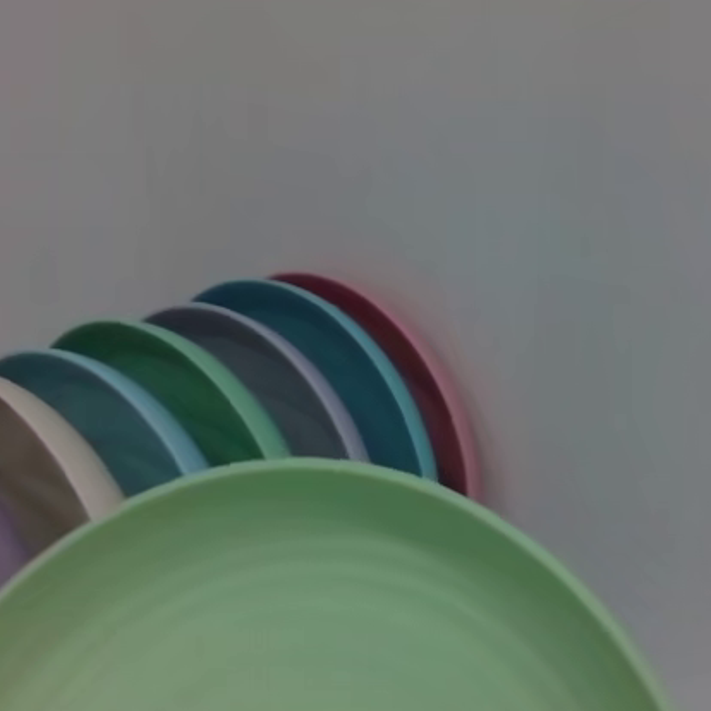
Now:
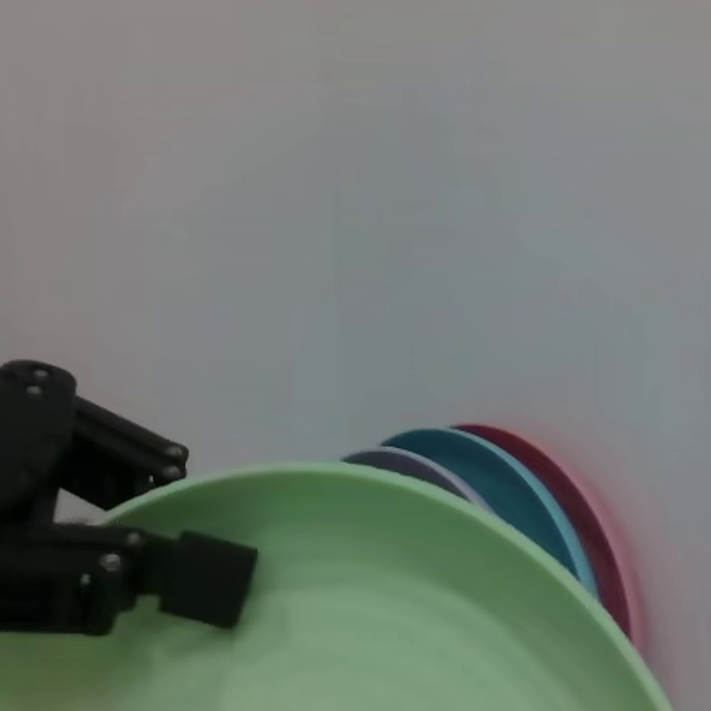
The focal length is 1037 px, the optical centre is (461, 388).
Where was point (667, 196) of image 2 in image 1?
[494, 13]
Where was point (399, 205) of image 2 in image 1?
[198, 25]
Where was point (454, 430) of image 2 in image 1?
[274, 281]
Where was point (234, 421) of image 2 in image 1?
[33, 278]
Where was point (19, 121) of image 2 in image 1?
out of view
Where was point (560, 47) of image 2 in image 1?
out of view
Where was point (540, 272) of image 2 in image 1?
[360, 102]
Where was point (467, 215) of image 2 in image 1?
[276, 37]
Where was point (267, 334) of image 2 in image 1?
[61, 178]
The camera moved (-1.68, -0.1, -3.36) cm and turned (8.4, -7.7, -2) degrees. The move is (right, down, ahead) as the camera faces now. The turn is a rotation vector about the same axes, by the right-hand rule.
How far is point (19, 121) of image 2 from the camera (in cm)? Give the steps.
In image 1: out of view, so can't triangulate
Depth by eye: about 77.4 cm
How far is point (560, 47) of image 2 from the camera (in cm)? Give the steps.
In image 1: out of view, so can't triangulate
Depth by eye: about 47.2 cm
